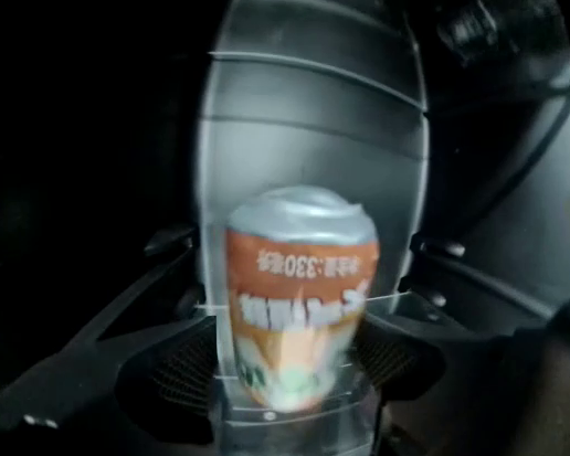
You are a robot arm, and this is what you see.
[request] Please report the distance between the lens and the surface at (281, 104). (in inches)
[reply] 5.9 in
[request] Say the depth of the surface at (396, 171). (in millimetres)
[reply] 180 mm
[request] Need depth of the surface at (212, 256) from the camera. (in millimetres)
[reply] 169 mm
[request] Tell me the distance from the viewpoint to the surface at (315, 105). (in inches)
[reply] 6.1 in
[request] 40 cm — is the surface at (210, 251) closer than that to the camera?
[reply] yes
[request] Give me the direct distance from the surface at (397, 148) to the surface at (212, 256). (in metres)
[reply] 0.253 m
